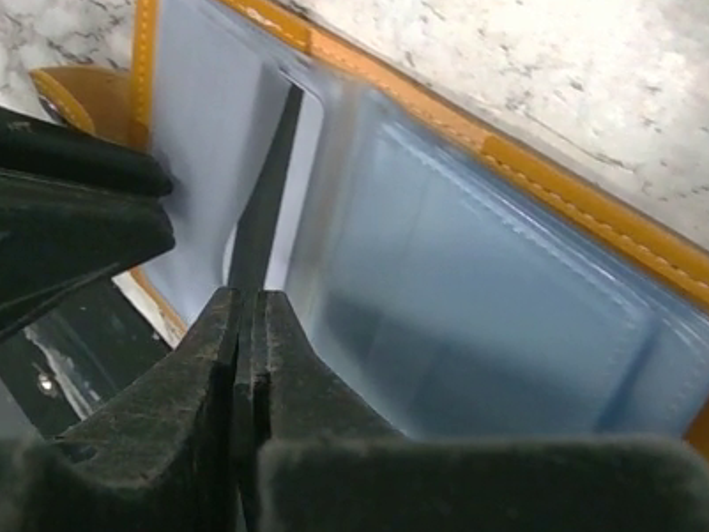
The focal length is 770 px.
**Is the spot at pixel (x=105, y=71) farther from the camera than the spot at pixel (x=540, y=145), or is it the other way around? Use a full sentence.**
Looking at the spot at pixel (x=105, y=71) and the spot at pixel (x=540, y=145), the one further back is the spot at pixel (x=105, y=71).

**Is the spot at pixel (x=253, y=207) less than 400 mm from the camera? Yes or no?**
yes

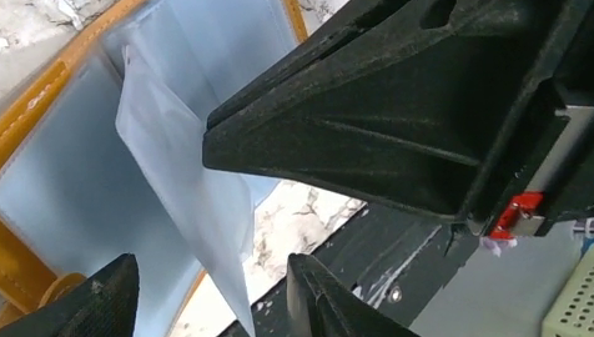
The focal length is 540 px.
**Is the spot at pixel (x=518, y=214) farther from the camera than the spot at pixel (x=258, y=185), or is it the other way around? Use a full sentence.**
Looking at the spot at pixel (x=518, y=214) and the spot at pixel (x=258, y=185), the one further back is the spot at pixel (x=258, y=185).

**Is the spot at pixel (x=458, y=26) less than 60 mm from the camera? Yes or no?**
no

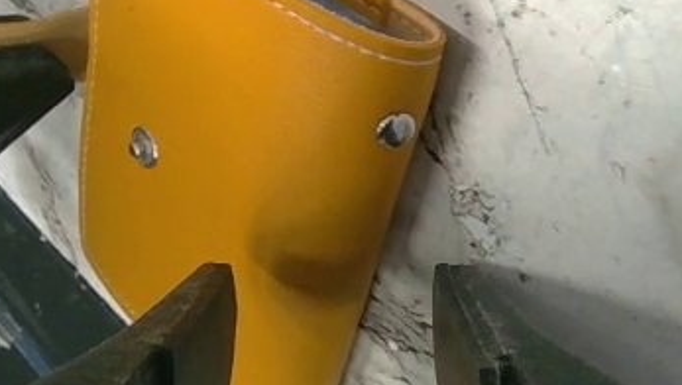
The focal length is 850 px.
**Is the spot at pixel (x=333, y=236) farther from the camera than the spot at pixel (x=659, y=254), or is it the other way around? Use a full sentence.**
Looking at the spot at pixel (x=333, y=236) and the spot at pixel (x=659, y=254), the one further back is the spot at pixel (x=333, y=236).

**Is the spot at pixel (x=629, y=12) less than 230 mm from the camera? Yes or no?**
yes

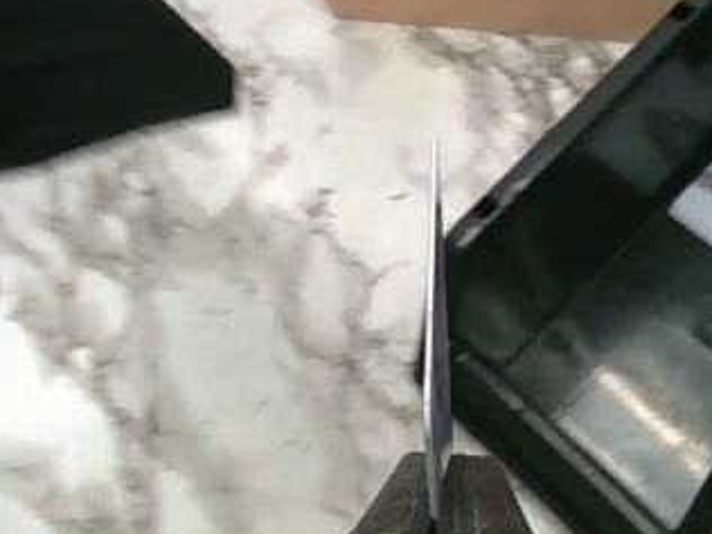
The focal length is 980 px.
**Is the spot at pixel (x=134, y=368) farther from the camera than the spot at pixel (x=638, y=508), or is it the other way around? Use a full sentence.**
Looking at the spot at pixel (x=134, y=368) and the spot at pixel (x=638, y=508), the one further back is the spot at pixel (x=134, y=368).

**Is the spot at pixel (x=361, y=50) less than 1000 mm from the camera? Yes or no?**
yes

